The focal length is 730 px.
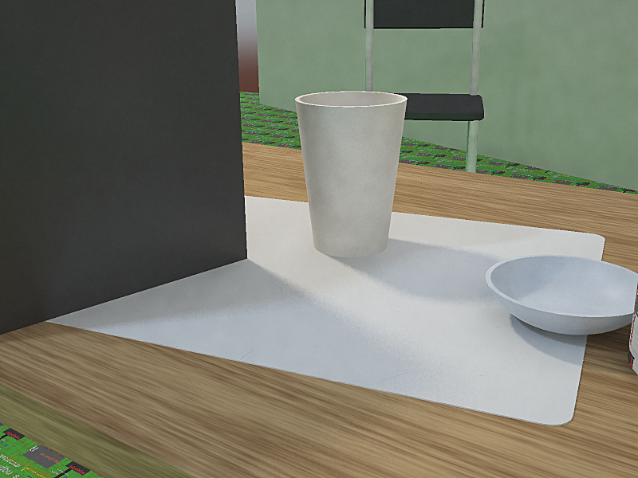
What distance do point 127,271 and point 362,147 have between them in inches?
6.92

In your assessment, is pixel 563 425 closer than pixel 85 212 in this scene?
Yes

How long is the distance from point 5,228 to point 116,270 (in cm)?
7.6

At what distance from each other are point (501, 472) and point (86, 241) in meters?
0.275

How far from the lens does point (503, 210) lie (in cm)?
63.8

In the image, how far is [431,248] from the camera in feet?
1.791

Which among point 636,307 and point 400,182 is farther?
point 400,182

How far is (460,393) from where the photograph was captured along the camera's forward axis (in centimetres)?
34.9

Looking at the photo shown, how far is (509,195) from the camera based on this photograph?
68.5cm

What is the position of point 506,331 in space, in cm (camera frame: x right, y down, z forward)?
(10.7, 5.2, 41.2)

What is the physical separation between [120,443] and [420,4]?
8.076 feet

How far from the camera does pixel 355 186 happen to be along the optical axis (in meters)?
0.505

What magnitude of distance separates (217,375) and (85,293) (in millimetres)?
125

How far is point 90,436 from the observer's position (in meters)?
0.333

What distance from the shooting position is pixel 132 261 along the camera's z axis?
46.4 centimetres

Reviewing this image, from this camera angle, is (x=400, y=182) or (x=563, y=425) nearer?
(x=563, y=425)

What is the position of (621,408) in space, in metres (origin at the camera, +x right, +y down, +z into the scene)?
(0.140, 0.079, 0.337)

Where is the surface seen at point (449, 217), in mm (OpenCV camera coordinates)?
(112, -19, 622)

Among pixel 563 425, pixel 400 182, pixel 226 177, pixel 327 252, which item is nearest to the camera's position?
pixel 563 425

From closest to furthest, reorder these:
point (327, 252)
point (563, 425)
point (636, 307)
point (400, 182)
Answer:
point (563, 425) → point (636, 307) → point (327, 252) → point (400, 182)

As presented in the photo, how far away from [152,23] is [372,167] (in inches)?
6.76

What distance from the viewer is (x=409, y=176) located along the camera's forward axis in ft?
2.491

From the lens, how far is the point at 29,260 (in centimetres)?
41.7
